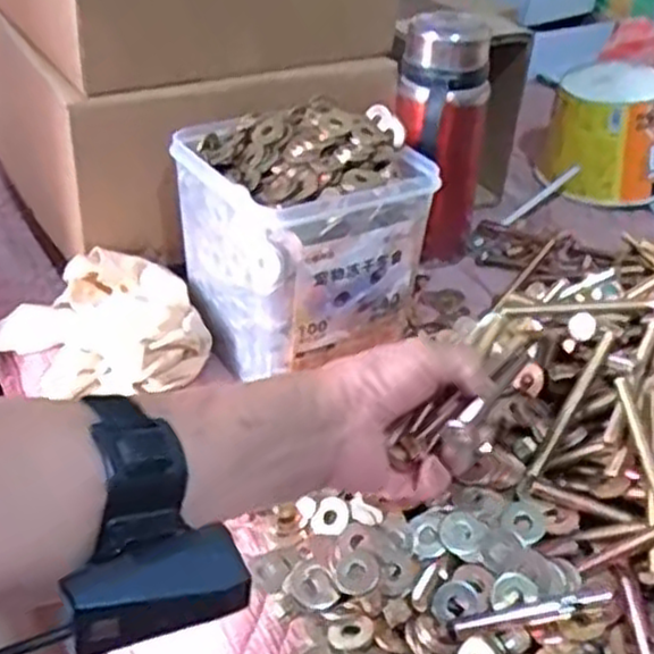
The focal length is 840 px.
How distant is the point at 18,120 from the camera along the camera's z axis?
780 mm

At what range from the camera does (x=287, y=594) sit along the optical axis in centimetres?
46.5

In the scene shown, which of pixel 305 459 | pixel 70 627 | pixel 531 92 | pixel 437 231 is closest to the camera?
pixel 70 627

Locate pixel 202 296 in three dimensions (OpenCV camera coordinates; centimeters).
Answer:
(-9.4, -2.3, 63.1)

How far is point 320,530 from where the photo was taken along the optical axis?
19.72 inches

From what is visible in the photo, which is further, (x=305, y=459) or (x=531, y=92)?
(x=531, y=92)

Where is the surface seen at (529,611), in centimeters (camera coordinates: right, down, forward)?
(10.6, 14.8, 43.7)

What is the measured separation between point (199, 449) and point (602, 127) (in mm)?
612

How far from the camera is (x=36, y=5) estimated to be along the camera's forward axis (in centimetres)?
68.7

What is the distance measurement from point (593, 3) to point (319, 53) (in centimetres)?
67.2

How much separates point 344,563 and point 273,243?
0.661 ft

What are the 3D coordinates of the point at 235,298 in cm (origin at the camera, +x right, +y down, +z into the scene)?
(-6.4, -2.0, 58.4)

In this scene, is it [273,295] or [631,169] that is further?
[631,169]

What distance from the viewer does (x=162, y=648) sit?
50.0 cm

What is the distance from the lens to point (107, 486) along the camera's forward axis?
1.090 feet

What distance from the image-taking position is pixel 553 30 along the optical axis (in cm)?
113.8

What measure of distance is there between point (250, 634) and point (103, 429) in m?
0.169

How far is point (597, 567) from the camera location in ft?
1.483

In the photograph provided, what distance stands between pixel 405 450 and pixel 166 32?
0.348 metres

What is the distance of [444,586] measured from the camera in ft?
1.481

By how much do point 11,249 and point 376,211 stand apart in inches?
14.53

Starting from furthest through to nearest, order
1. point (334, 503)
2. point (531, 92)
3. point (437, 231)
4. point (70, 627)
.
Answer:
point (531, 92)
point (437, 231)
point (334, 503)
point (70, 627)

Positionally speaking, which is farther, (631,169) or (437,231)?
(631,169)
